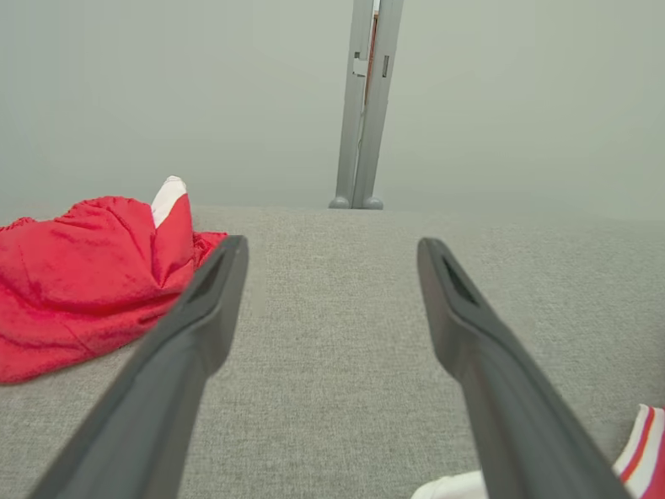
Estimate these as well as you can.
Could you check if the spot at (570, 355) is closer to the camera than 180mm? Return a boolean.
false

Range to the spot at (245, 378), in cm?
24.1cm

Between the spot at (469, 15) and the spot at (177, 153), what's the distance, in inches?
21.0in

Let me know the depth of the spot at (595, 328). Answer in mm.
307mm

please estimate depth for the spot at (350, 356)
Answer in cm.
26.2cm

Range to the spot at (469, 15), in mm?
644mm

